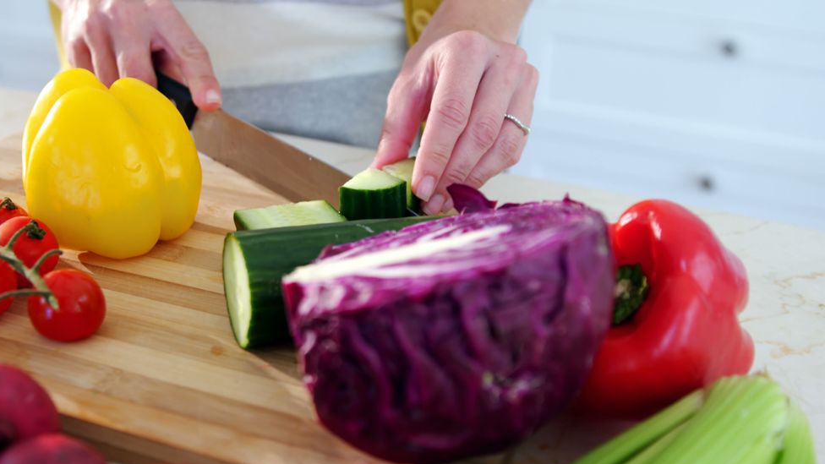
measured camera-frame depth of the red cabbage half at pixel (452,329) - 47.4 centimeters
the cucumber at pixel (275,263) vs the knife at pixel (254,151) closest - The cucumber
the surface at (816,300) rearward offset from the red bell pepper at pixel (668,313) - 13.6 centimeters
